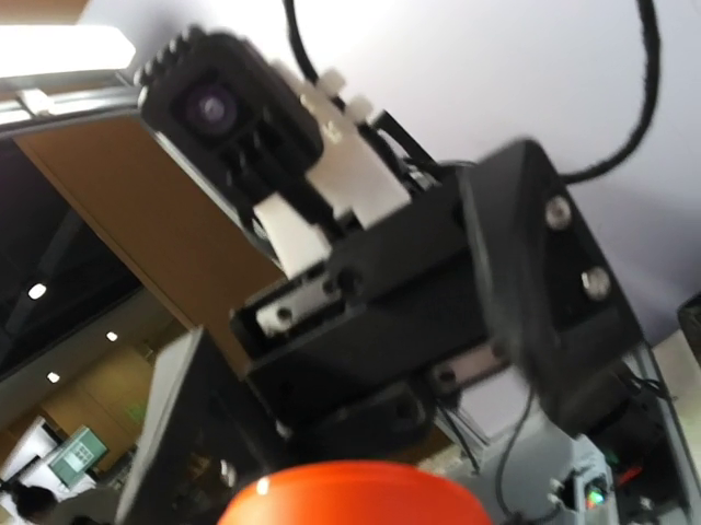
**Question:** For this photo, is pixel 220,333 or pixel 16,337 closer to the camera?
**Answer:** pixel 220,333

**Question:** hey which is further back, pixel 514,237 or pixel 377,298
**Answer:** pixel 377,298

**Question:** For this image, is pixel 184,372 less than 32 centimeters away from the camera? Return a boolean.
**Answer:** True

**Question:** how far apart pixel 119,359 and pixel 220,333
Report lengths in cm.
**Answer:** 314.2

